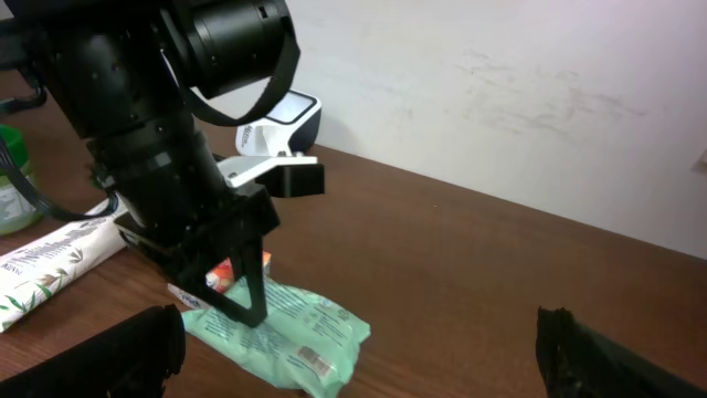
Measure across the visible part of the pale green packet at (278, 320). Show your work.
Real size ~ 6.5 cm
Endpoints: (253, 373), (295, 288)
Apparent size = sqrt((295 - 253)**2 + (373 - 288)**2) = 95 px
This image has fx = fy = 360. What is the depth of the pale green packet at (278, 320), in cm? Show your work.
Depth = focal length * real size / apparent size = 360 * 6.5 / 95 = 24.6 cm
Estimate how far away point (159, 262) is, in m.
0.187
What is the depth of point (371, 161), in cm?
62.3
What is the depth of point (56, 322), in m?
0.259
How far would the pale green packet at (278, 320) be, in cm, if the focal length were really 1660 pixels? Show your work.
Depth = focal length * real size / apparent size = 1660 * 6.5 / 95 = 113.6 cm
